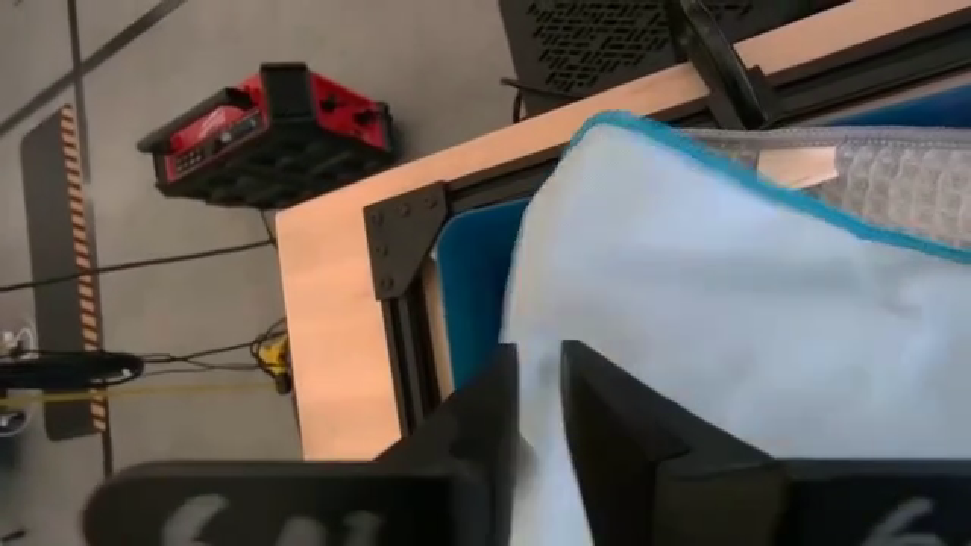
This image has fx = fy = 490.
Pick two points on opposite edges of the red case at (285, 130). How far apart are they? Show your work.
Physical span ~ 56.9 cm
Opposite edges: (156, 181), (370, 98)
Span in the image = sqrt((370 - 156)**2 + (181 - 98)**2) = 230 px
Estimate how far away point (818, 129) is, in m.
0.166
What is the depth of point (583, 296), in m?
0.153
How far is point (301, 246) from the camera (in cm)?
36.9
